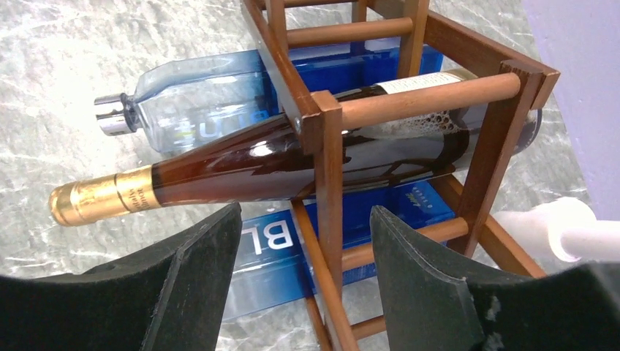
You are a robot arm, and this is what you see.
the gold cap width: 2.5 centimeters
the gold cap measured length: 6.0 centimeters
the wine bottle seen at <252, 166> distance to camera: 20.3 centimeters
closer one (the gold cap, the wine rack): the wine rack
